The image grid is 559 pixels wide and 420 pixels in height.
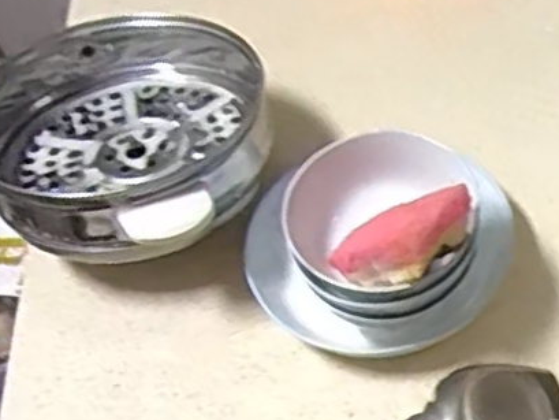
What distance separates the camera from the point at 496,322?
57.1 centimetres

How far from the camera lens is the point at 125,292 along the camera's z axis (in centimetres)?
67.3

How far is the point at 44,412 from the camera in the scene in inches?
24.32

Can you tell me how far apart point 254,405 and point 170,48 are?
1.069ft

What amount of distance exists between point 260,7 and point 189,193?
0.422m

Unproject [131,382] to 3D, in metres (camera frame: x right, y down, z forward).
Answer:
(-0.104, 0.125, 0.618)

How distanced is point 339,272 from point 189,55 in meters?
0.294

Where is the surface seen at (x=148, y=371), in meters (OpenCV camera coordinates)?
(-0.093, 0.118, 0.621)

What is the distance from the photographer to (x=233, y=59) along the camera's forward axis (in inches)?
28.86

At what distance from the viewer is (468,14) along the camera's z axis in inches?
33.28

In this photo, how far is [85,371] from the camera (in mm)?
631

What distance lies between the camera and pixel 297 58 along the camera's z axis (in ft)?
2.930

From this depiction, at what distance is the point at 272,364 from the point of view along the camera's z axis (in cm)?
60.4

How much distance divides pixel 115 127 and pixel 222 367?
0.746 ft

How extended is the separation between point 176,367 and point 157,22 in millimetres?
289

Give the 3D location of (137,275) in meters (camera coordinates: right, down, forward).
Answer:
(-0.108, 0.053, 0.677)

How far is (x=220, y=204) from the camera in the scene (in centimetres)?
62.0

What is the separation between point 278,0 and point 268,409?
1.724 ft
